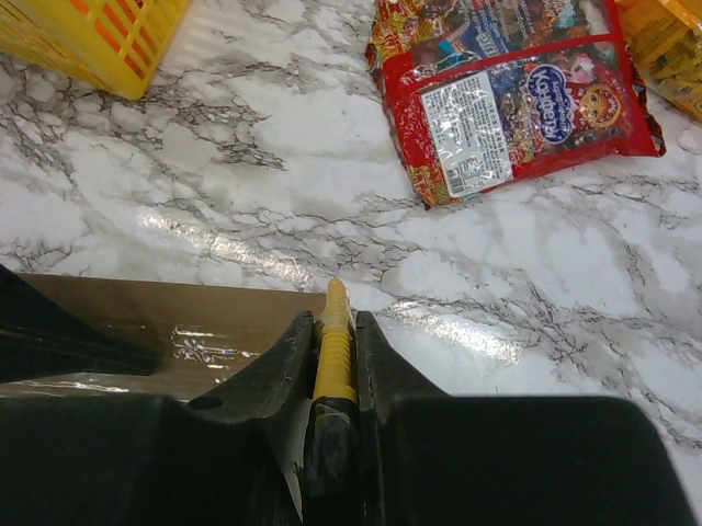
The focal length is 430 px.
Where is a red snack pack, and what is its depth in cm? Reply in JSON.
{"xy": [502, 92], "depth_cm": 38.2}
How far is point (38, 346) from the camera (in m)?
0.156
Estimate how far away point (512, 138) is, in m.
0.384
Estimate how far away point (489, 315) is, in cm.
40.1
